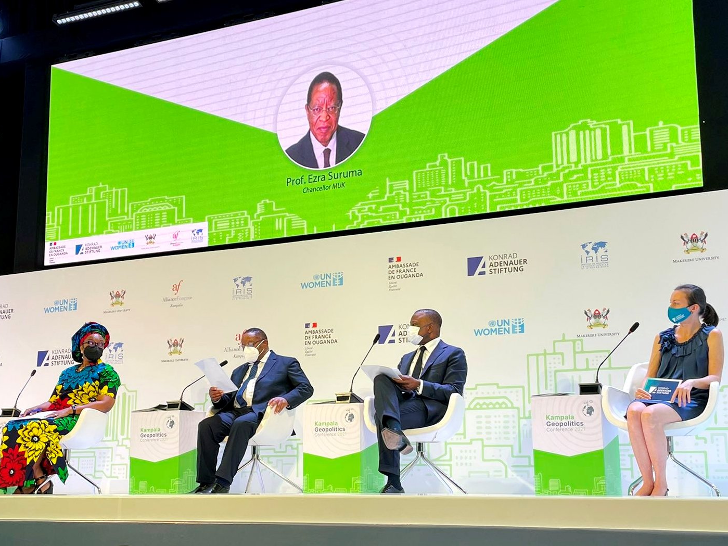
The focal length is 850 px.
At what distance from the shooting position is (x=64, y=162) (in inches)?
254

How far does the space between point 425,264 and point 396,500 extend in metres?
2.71

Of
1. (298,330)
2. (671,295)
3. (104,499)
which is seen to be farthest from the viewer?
(298,330)

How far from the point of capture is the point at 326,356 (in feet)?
16.9

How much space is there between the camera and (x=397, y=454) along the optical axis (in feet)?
13.8

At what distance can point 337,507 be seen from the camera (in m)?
2.44

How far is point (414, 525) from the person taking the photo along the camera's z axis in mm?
2260

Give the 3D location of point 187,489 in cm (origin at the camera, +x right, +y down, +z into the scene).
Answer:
(-102, 124, 486)

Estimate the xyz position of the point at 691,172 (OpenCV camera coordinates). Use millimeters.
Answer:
(1760, -539, 4546)

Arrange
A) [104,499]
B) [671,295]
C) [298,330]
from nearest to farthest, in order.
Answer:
[104,499] → [671,295] → [298,330]

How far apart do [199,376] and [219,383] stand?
29.3 inches

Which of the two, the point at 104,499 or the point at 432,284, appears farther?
the point at 432,284

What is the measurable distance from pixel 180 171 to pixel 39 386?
181 cm

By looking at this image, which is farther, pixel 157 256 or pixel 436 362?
pixel 157 256

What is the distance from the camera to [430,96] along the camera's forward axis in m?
5.29

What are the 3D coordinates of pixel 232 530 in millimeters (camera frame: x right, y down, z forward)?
(-377, 739, 2433)

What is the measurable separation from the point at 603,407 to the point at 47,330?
156 inches

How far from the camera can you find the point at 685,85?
181 inches

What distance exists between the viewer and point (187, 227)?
5.90m

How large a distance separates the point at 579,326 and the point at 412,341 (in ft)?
2.97

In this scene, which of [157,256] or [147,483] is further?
[157,256]

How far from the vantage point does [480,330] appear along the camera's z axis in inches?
189

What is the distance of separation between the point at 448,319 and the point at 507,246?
1.76 ft
